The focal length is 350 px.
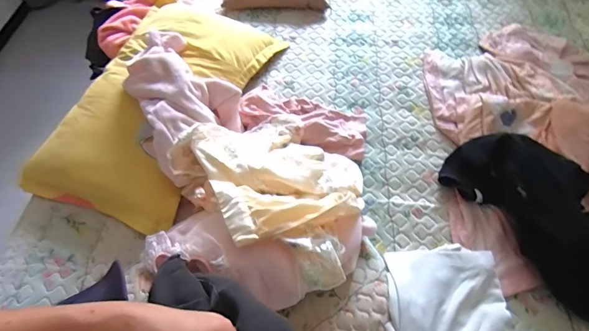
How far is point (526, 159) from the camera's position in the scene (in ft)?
2.560

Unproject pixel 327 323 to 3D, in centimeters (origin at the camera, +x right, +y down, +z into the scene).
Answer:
(5.9, 28.0, 62.2)

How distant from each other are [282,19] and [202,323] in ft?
3.672

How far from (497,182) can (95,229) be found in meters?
0.922

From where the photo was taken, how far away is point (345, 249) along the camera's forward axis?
63.5 cm

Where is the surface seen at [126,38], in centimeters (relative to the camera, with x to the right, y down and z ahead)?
(-49.7, -37.7, 103.8)

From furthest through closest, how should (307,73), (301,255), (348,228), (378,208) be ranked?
(307,73) → (378,208) → (348,228) → (301,255)

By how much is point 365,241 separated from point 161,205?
1.523 feet

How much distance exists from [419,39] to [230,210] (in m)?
0.900

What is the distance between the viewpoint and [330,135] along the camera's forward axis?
0.892m

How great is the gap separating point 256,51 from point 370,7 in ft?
1.585

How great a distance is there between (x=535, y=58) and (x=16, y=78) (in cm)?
232.1

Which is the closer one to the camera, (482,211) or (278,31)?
(482,211)

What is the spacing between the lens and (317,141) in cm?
89.5

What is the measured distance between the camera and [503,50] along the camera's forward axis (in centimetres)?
108.0

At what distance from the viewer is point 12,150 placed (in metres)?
1.630

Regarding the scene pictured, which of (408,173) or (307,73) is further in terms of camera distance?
(307,73)

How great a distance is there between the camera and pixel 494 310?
0.686m

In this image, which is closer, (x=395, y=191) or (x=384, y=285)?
(x=384, y=285)

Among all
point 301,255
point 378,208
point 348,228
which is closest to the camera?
point 301,255

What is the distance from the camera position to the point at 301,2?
1.214 meters

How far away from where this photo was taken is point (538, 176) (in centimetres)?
75.0

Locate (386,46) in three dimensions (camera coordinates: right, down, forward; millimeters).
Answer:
(297, -386, 1136)
